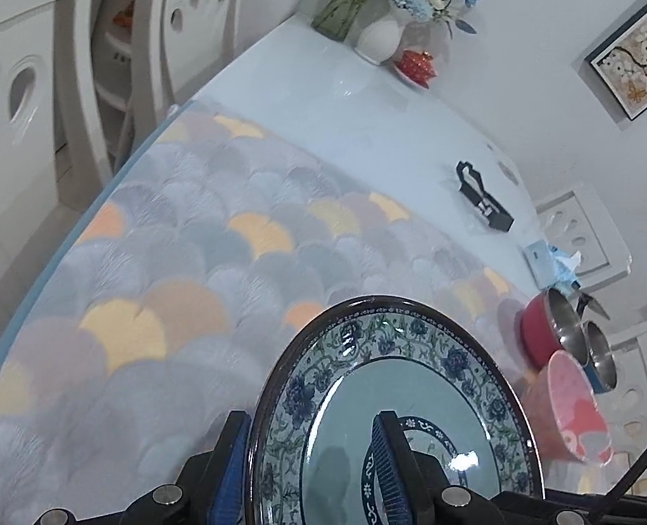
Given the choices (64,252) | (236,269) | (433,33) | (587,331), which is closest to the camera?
(64,252)

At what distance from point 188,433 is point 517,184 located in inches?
40.48

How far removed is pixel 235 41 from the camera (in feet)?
2.309

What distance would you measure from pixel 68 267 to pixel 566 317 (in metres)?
0.571

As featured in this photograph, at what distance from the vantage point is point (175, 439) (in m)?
0.190

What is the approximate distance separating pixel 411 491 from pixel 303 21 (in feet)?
3.263

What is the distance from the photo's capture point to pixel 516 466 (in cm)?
16.9

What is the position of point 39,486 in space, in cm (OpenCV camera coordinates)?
(-14.5, 10.7, 13.2)

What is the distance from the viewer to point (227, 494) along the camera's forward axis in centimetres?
7.7

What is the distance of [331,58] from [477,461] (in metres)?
0.781

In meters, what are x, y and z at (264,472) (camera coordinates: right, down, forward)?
(-0.018, 0.065, 0.107)

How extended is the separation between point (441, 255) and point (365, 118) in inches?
11.48

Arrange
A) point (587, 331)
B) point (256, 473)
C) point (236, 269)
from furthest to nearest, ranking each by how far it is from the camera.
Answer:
point (587, 331) > point (236, 269) > point (256, 473)

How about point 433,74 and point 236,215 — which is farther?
point 433,74

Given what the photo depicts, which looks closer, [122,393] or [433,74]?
[122,393]

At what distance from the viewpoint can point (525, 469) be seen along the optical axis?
167mm

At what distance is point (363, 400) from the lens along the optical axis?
14.4 centimetres

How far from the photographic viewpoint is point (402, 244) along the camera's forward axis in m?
0.417

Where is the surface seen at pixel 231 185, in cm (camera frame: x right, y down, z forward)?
(-8.0, -7.0, 33.2)

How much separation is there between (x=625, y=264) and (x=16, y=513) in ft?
3.407

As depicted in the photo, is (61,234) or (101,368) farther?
(61,234)

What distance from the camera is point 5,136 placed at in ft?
0.795

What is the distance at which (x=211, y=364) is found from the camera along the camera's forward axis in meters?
0.229
